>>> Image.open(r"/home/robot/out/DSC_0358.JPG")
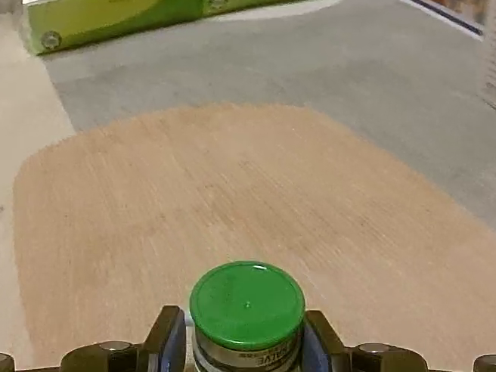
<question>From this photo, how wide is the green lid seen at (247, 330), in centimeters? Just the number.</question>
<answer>2.6</answer>
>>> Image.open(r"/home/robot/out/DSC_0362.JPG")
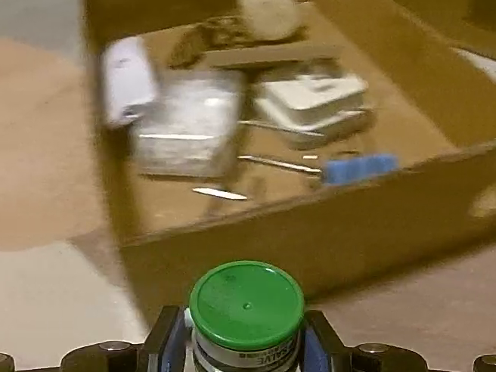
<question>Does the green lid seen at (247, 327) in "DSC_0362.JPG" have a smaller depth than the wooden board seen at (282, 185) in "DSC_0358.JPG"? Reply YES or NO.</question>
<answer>YES</answer>
